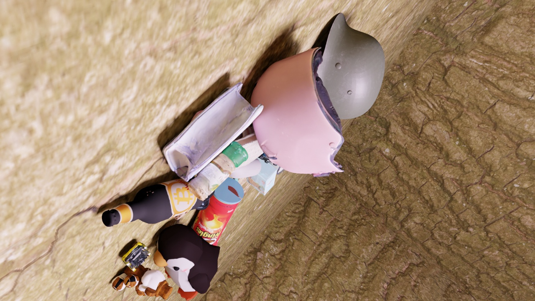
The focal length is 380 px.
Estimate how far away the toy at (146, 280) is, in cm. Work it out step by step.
Opposite edges: (113, 278), (172, 290)
Actual size across the line of sight ≈ 12.5 cm
Apparent size = √((172 - 113)² + (290 - 278)²) = 60 px
Distance from the camera = focal length × actual size / apparent size = 380 × 12.5 / 60 = 79.2 cm
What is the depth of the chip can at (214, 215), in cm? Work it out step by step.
Opposite edges: (236, 179), (203, 239)
Actual size across the line of sight ≈ 17.2 cm
Apparent size = √((236 - 203)² + (239 - 179)²) = 68 px
Distance from the camera = focal length × actual size / apparent size = 380 × 17.2 / 68 = 96.1 cm
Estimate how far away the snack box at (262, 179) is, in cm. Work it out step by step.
Opposite edges: (270, 162), (256, 189)
Actual size across the line of sight ≈ 9.2 cm
Apparent size = √((270 - 256)² + (189 - 162)²) = 30 px
Distance from the camera = focal length × actual size / apparent size = 380 × 9.2 / 30 = 116.5 cm
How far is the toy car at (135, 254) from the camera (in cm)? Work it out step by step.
Opposite edges: (126, 265), (146, 246)
Actual size across the line of sight ≈ 5.4 cm
Apparent size = √((146 - 126)² + (265 - 246)²) = 28 px
Distance from the camera = focal length × actual size / apparent size = 380 × 5.4 / 28 = 73.3 cm
